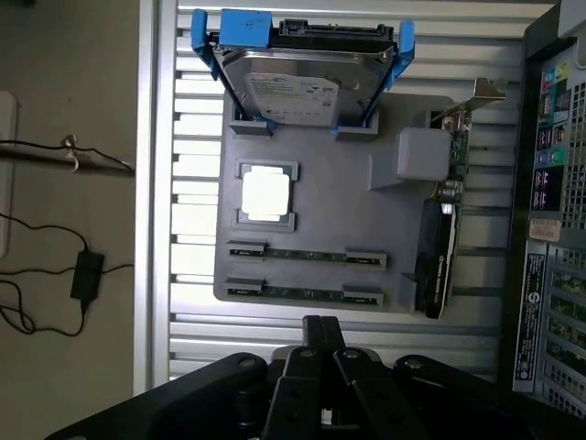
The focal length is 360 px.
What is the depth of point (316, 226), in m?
0.340
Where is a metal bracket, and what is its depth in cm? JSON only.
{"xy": [482, 94], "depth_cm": 21.6}
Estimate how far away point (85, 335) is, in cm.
125.1
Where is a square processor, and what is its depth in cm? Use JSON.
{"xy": [265, 192], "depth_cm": 32.8}
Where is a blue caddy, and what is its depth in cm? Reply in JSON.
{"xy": [303, 82], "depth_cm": 22.6}
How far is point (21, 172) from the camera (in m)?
1.228
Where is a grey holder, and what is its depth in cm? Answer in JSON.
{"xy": [310, 197], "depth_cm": 33.9}
